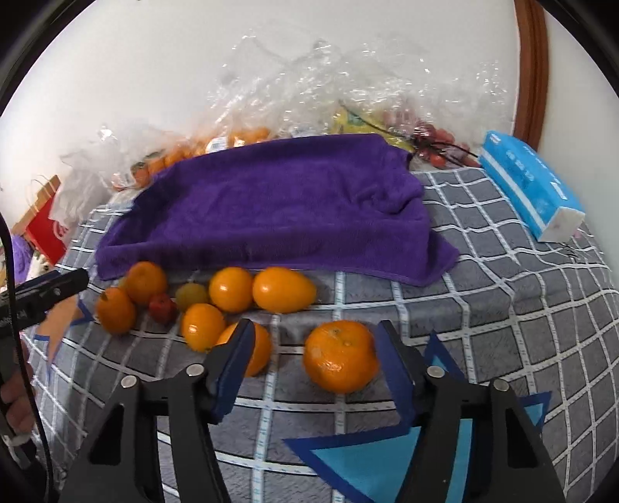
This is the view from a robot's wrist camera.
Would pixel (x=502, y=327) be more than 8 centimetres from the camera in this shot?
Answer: yes
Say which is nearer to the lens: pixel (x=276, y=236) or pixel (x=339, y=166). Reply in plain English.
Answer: The nearer one is pixel (x=276, y=236).
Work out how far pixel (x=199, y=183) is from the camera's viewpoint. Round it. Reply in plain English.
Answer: About 32 centimetres from the camera.
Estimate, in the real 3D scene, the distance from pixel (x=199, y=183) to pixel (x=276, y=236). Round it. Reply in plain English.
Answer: About 23 centimetres, straight-line.
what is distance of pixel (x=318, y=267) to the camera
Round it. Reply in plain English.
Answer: Roughly 18 centimetres from the viewpoint.
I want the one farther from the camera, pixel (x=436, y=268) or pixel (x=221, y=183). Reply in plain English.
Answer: Pixel (x=221, y=183), it's more distant.
